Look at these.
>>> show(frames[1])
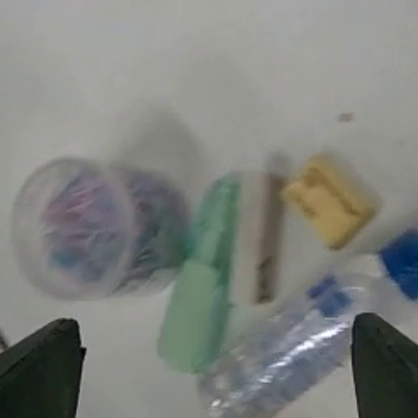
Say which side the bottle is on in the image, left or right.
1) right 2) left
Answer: 1
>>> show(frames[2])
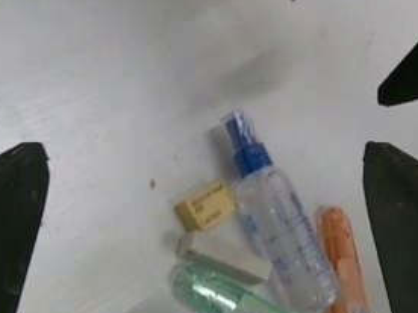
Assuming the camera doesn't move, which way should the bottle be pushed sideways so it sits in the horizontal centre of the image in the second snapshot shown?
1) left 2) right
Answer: 1
